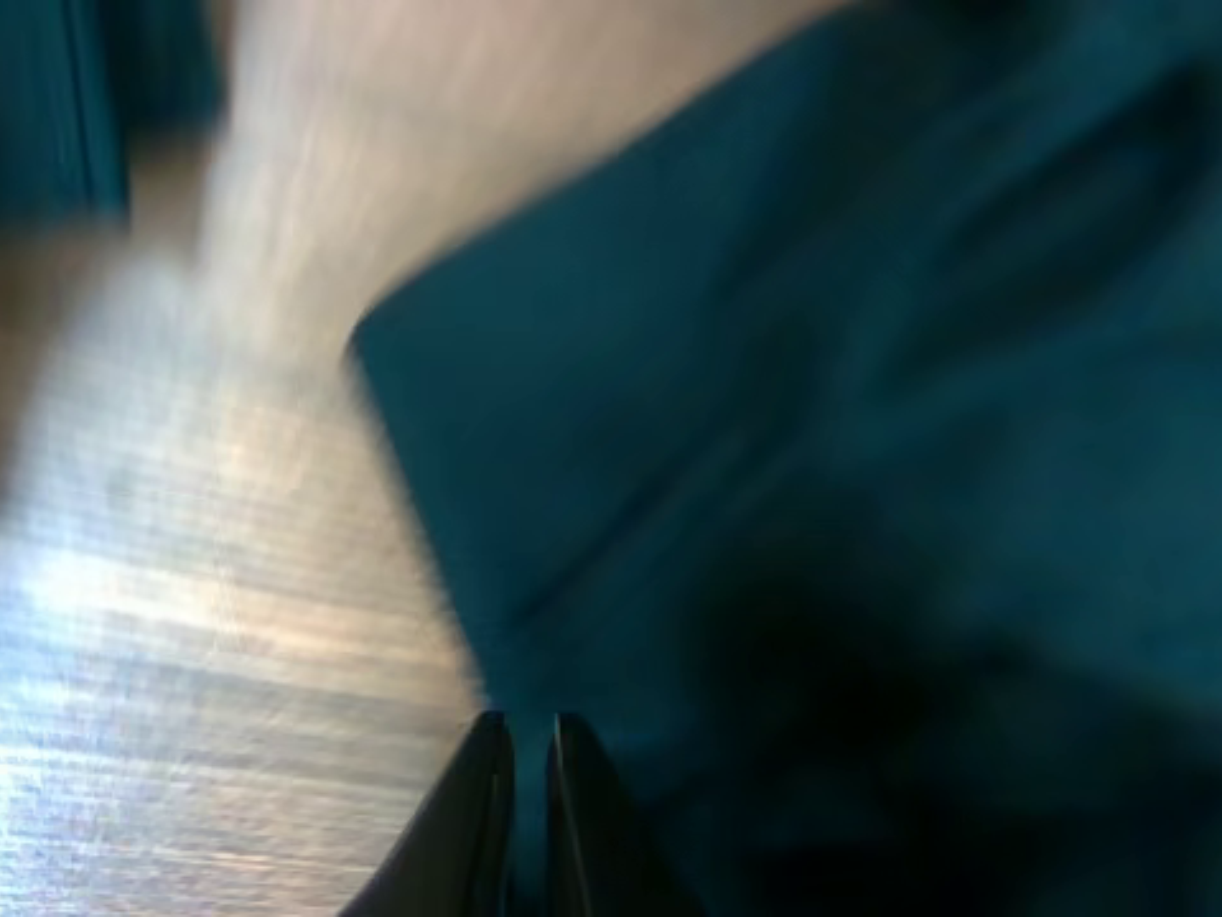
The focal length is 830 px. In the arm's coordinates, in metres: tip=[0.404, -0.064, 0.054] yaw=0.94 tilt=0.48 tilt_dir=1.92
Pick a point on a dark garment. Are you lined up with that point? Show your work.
Dark garment: pixel (869, 396)
Spot straight below the gripper: (436, 612)
Offset right in the picture ≈ 0.092 m
Offset up in the picture ≈ 0.042 m
Picture right, in the arm's axes = (cos(yaw), sin(yaw)) = (cos(0.94), sin(0.94)) = (0.590, 0.808)
Picture up, in the arm's axes = (-sin(yaw), cos(yaw)) = (-0.808, 0.590)
Move = offset right * picture right + offset up * picture up = 0.092 * (0.590, 0.808) + 0.042 * (-0.808, 0.590) = (0.020, 0.099) m
New position = tip + move = (0.404, -0.064) + (0.020, 0.099) = (0.424, 0.035) m
Distance to move = sqrt(0.020^2 + 0.099^2) = 0.101 m
Lined up (within 0.02 m)? 0.101 >= 0.02, so no
